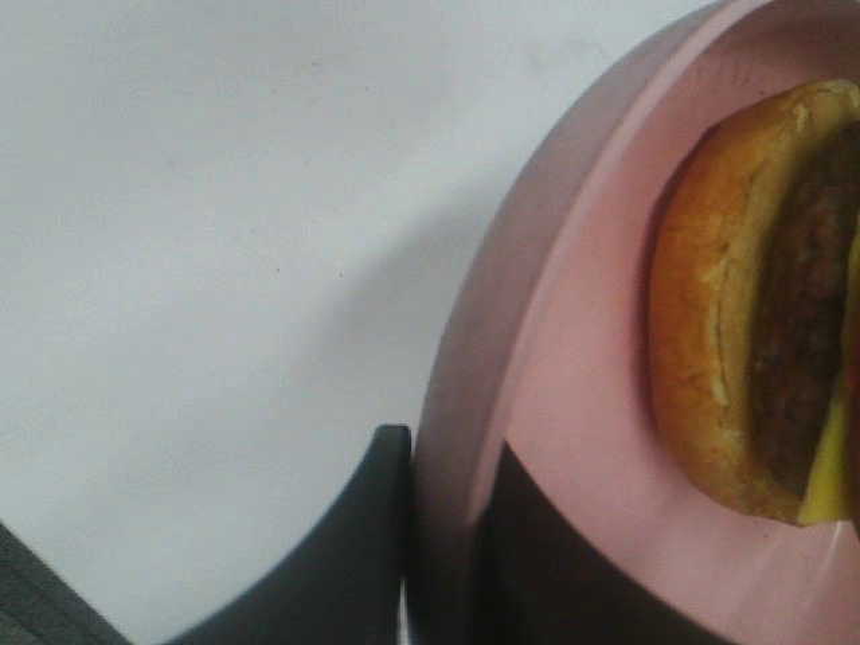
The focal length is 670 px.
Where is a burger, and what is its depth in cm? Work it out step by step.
Location: (753, 311)
Edges: (747, 515), (758, 104)
Apparent span = sqrt((758 - 747)**2 + (515 - 104)**2) = 411 px
Physical span ~ 8.5 cm
Depth = focal length * physical span / apparent span = 670 * 8.5 / 411 = 13.9 cm
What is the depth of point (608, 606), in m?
0.07
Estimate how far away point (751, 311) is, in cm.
13.2
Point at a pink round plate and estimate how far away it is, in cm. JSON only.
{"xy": [563, 336], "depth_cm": 13.9}
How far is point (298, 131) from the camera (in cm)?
27.7
